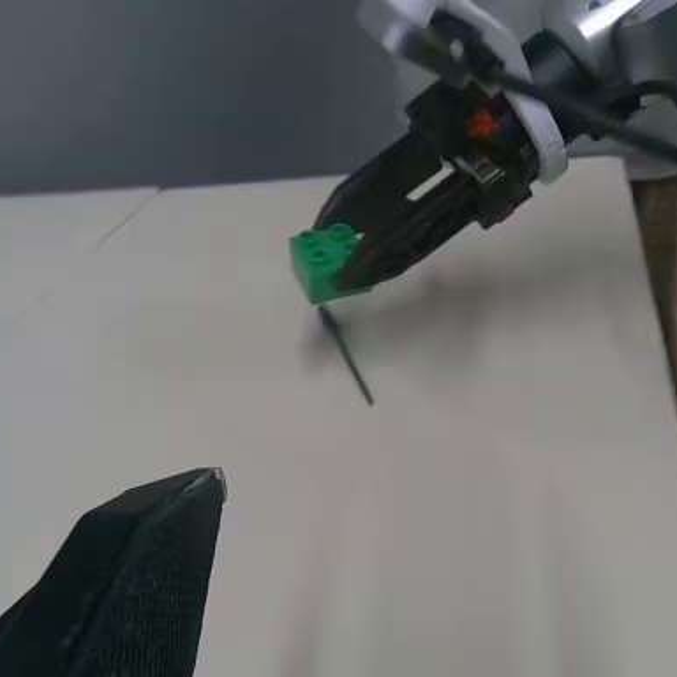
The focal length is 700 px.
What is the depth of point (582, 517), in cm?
25.3
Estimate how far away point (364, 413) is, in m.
0.312
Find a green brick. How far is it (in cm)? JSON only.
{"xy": [319, 251], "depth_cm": 31.7}
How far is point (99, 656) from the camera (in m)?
0.064
